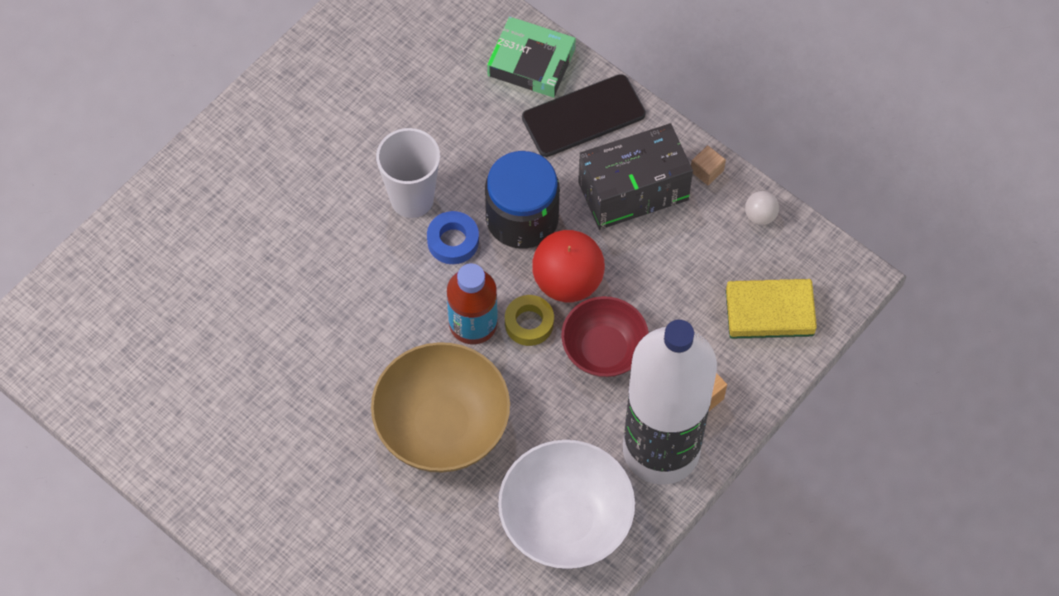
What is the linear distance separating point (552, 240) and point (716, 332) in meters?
0.220

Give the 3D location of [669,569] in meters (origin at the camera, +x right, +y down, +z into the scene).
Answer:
(0.197, 0.380, 3.058)

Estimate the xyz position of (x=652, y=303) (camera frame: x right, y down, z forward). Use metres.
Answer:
(0.144, 0.006, 2.549)

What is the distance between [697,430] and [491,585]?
290mm

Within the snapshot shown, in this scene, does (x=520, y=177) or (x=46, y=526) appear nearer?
(x=520, y=177)

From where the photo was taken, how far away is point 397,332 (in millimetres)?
2532

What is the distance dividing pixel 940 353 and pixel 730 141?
0.463 m

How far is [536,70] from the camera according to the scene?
104.47 inches

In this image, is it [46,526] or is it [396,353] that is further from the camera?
[46,526]

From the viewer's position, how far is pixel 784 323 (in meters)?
2.512

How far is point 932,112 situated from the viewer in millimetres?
3381

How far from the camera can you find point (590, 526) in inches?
95.46

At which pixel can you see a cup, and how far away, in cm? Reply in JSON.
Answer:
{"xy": [409, 170], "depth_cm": 259.7}

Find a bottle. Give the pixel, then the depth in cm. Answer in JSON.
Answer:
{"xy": [668, 403], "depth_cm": 224.3}

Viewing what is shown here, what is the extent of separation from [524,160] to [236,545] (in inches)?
21.64

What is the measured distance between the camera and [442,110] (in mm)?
2661

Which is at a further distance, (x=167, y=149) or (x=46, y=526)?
(x=46, y=526)

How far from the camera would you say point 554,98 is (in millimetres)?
2661

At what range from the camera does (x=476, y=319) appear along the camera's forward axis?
2.463 metres
